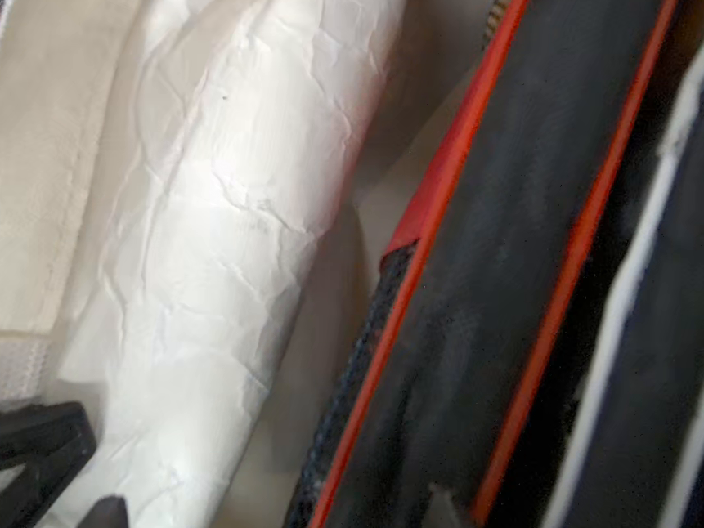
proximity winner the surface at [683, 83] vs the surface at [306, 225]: surface at [683, 83]
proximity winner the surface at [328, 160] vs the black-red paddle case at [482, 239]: black-red paddle case at [482, 239]
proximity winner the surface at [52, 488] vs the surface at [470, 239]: surface at [470, 239]
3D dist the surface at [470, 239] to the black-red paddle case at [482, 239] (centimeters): 0.2
